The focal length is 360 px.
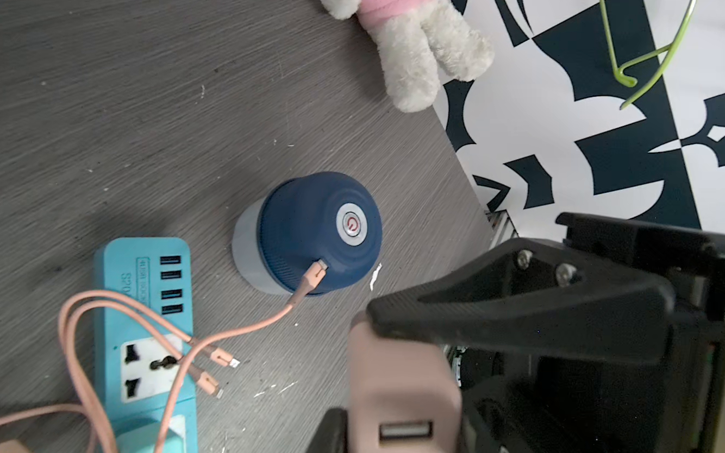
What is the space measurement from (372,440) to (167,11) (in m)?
0.363

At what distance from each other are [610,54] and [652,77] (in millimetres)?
61

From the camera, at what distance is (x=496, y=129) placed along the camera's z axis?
2.028ft

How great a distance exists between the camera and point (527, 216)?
0.675 metres

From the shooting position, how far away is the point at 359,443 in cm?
7.9

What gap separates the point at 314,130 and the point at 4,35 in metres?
0.234

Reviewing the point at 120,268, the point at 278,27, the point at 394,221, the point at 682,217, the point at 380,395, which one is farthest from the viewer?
the point at 682,217

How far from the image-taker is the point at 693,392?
0.295ft

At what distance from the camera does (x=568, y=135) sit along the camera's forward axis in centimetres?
55.6

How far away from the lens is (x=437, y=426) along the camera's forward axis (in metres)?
0.079

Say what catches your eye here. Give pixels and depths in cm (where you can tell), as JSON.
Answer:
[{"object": "dark blue cordless meat grinder", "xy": [316, 233], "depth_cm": 24.9}, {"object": "pink two-port USB adapter", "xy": [401, 451], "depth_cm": 7.8}, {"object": "pink cable", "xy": [310, 277]}, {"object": "blue power strip", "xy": [147, 362], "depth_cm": 24.1}]

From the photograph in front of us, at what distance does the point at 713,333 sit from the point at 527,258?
52mm

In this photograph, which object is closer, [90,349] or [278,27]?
[90,349]

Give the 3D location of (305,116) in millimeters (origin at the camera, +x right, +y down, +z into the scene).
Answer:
(-60, -112, 403)

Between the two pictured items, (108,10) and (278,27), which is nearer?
(108,10)

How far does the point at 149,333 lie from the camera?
0.244 meters

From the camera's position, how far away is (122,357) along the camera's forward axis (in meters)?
0.233

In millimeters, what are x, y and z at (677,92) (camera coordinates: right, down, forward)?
(421, -168, 449)
